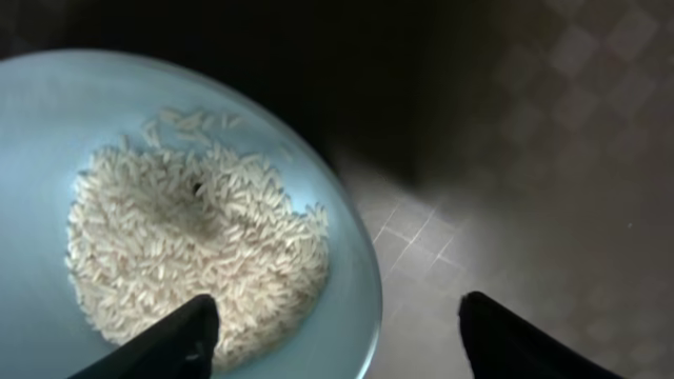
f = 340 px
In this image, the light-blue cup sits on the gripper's left.
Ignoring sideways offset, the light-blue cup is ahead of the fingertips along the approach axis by 11 millimetres.
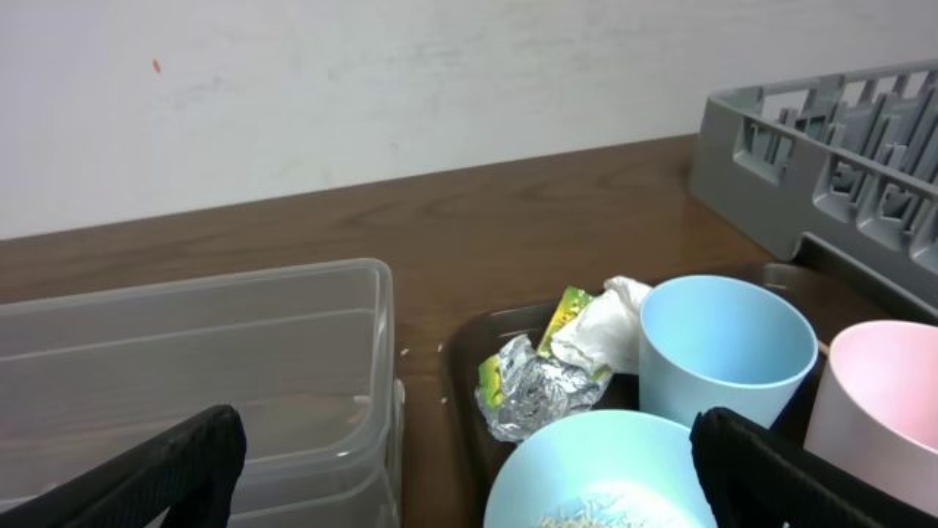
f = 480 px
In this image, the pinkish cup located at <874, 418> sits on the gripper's right.
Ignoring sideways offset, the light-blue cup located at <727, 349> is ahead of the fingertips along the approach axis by 138 millimetres.
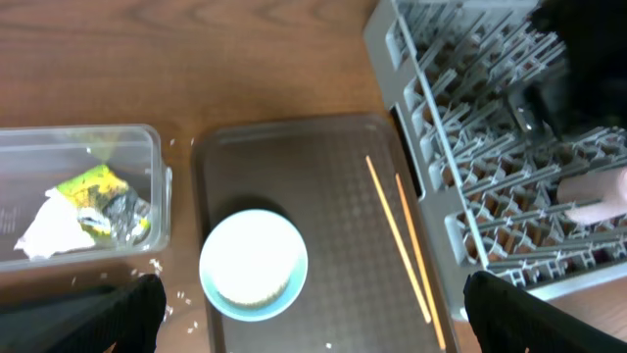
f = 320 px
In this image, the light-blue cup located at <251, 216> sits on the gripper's left.
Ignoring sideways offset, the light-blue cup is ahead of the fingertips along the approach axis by 245 millimetres.
